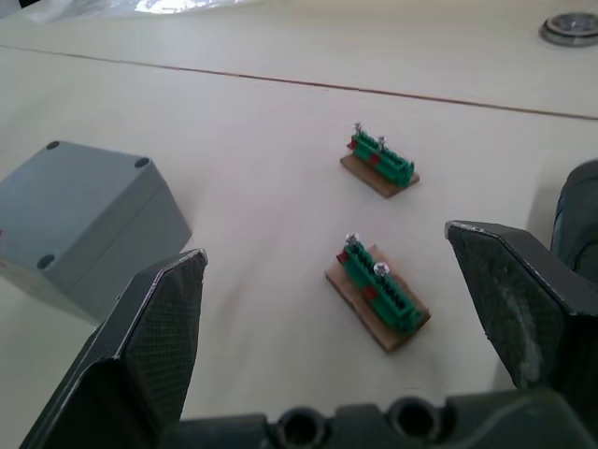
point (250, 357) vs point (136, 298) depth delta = 8 cm.
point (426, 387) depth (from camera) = 14 cm.
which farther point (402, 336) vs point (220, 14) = Point (220, 14).
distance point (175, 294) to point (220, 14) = 43 cm.
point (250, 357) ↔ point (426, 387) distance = 7 cm.
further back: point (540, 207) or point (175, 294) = Point (540, 207).
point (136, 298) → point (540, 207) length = 20 cm.
